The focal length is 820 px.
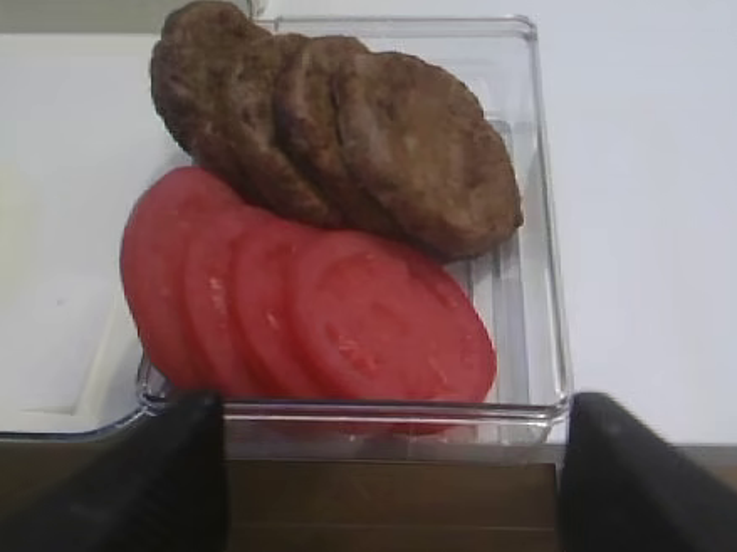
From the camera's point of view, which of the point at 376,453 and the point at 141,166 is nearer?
the point at 376,453

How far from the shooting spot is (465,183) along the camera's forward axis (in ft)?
1.040

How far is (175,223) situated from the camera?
10.70 inches

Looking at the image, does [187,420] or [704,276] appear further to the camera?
[704,276]

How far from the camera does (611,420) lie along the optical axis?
0.110 m

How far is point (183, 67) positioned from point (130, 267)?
8.4cm

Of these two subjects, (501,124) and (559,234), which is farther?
(501,124)

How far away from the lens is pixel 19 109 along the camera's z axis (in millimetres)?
402

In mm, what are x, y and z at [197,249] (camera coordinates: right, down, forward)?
(-56, -9, 270)

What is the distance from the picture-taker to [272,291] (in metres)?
0.271

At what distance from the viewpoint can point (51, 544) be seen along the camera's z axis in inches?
3.01

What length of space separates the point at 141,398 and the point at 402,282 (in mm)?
98

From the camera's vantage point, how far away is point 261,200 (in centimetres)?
30.4

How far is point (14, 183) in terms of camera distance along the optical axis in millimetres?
372

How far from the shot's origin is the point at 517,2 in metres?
0.438

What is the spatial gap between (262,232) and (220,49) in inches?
3.16

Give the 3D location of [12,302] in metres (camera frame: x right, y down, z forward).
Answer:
(-0.140, 0.011, 0.331)

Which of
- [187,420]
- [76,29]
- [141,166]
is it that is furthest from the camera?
[76,29]

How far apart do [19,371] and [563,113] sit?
0.850 feet

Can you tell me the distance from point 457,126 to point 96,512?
268mm

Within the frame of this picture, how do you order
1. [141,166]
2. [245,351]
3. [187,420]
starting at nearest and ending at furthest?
1. [187,420]
2. [245,351]
3. [141,166]

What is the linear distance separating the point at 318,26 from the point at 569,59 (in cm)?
12.8

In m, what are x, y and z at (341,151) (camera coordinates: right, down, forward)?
(-0.010, -0.045, 0.298)
